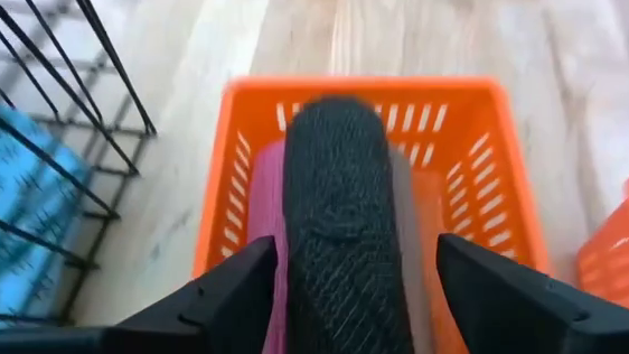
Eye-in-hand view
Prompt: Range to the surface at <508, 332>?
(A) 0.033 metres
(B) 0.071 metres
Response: B

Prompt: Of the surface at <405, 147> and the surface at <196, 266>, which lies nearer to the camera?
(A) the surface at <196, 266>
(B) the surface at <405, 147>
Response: A

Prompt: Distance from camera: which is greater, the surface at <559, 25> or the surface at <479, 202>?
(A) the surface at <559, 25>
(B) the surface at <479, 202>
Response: A

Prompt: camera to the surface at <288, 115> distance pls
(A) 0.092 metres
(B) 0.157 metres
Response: B

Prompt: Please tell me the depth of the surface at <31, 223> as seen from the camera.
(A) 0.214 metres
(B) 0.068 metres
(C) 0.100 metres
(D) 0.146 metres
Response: D

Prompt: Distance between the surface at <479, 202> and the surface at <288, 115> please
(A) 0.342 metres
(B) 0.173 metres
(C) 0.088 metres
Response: C

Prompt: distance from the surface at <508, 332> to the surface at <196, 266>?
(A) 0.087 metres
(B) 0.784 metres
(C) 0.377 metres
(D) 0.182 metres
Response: A

